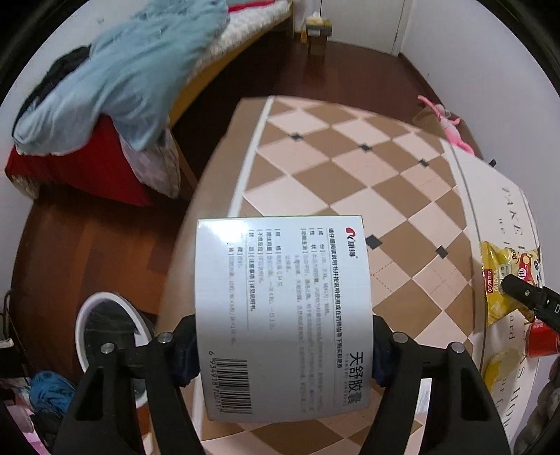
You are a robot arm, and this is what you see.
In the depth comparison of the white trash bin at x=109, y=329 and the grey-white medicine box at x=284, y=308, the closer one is the grey-white medicine box.
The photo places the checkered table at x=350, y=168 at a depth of 21.5 centimetres.
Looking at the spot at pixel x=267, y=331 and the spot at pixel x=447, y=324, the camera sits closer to the spot at pixel x=267, y=331.
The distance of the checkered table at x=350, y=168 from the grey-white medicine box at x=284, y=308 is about 18.2 centimetres.
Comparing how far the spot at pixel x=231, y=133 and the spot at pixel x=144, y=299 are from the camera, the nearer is the spot at pixel x=231, y=133.
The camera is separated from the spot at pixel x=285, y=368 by 7.5 centimetres.
